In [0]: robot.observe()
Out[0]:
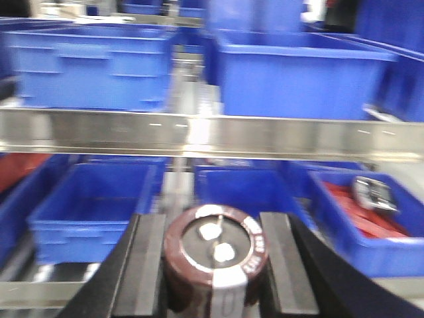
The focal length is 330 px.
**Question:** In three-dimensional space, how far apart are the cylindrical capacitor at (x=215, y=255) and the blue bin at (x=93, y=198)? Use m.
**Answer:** 1.005 m

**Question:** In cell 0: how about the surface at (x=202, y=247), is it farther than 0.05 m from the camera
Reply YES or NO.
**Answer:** YES

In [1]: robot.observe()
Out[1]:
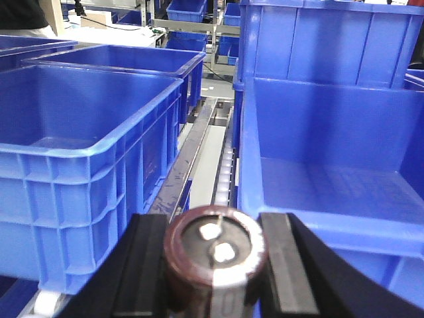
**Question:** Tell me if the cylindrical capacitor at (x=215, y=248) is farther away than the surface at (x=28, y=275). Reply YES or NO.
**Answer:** NO

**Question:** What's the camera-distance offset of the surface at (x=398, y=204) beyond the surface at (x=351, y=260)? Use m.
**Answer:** 0.333 m

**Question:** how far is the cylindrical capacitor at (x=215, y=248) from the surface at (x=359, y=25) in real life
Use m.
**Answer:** 0.634 m

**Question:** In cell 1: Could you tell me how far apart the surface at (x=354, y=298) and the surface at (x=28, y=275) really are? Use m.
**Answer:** 0.377 m

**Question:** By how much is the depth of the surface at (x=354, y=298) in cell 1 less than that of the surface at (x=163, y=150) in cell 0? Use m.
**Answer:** 0.647 m

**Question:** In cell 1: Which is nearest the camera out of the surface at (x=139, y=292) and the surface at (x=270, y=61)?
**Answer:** the surface at (x=139, y=292)

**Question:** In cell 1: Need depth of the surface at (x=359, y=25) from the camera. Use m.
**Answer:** 0.603 m

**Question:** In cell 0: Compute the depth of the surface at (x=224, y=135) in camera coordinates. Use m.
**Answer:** 0.703 m

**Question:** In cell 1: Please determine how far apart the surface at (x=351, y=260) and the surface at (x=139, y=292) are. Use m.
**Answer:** 0.195 m

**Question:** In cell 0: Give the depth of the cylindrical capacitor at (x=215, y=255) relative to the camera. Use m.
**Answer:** 0.079 m

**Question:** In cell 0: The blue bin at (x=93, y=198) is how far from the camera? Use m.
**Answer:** 1.006 m

